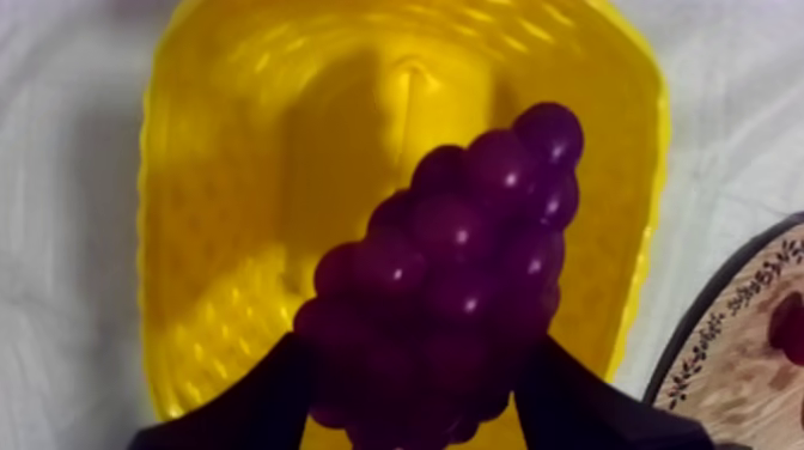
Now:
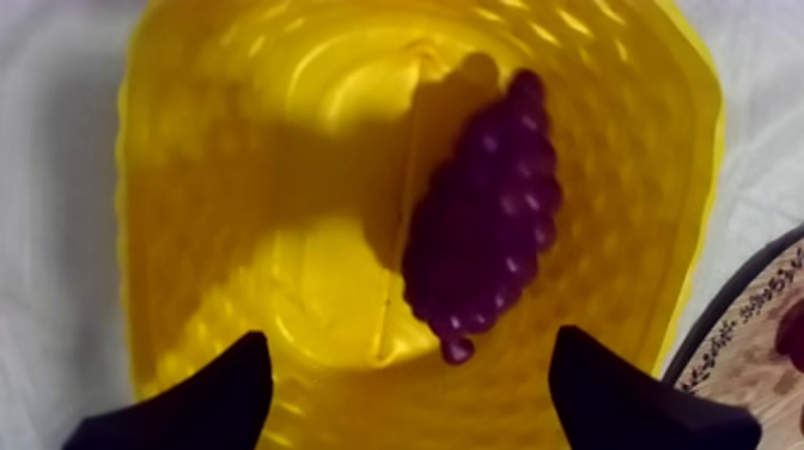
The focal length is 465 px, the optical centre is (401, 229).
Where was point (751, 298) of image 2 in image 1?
[738, 290]
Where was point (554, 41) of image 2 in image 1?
[523, 49]
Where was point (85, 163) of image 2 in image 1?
[109, 170]
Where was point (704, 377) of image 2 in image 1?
[695, 370]
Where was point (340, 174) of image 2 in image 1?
[339, 176]
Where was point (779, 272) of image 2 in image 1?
[765, 264]
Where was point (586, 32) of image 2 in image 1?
[547, 38]
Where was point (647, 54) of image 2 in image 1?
[600, 53]
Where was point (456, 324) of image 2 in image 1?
moved
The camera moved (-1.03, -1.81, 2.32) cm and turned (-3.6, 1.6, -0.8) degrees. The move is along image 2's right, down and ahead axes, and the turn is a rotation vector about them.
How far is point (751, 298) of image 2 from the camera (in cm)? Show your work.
In image 1: (738, 290)
Lens distortion: too large to triangulate
Estimated depth ≈ 25.8 cm
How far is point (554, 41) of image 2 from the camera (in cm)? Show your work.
In image 1: (523, 49)
Lens distortion: too large to triangulate
Estimated depth ≈ 17.6 cm
